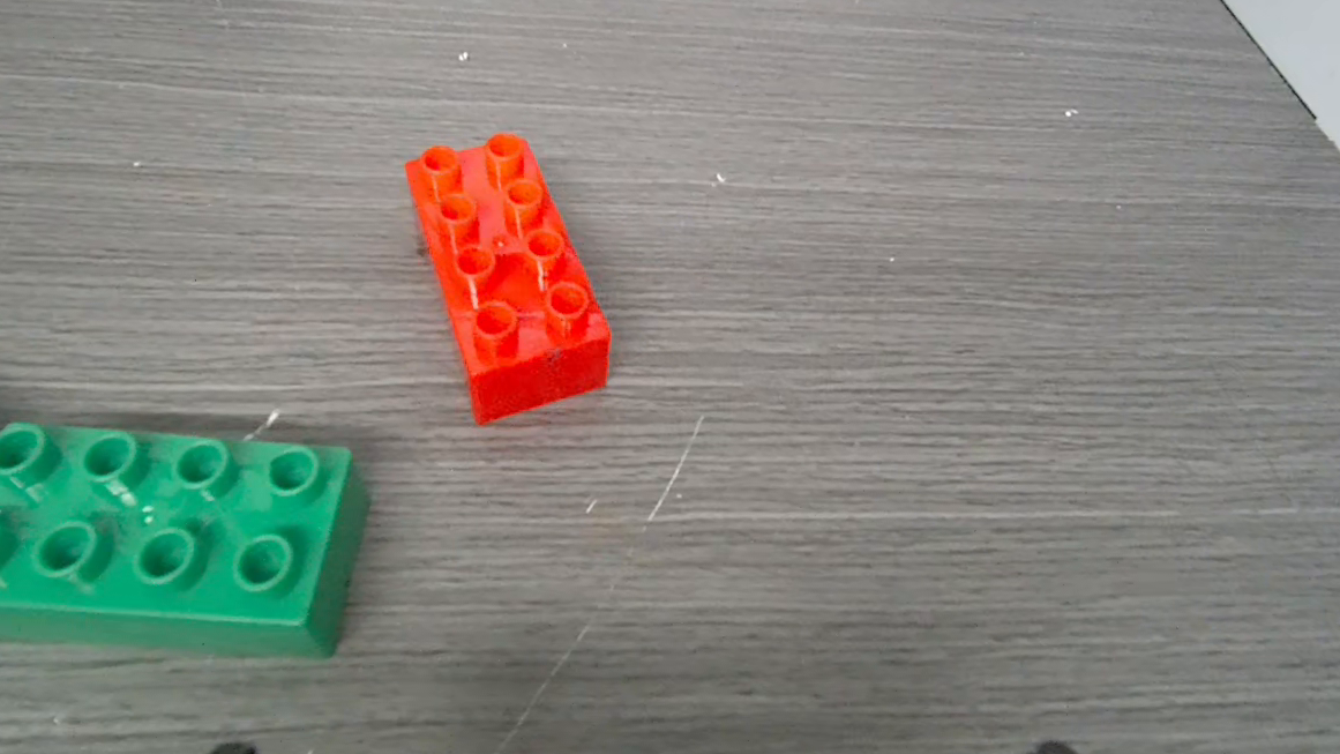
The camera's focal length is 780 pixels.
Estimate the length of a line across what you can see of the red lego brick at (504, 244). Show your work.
Physical size ≈ 6.5 cm
Endpoints: (477, 148), (550, 402)
Size in the image = √((550 − 477)² + (402 − 148)²) = 264 px
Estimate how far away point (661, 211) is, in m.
0.218
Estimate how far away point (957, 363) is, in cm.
19.9
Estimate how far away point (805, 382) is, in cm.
18.9
